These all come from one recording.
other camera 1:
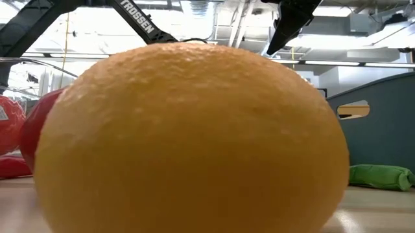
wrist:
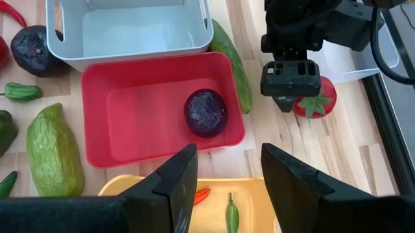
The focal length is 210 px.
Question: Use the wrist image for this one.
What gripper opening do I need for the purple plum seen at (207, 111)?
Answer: 5 cm

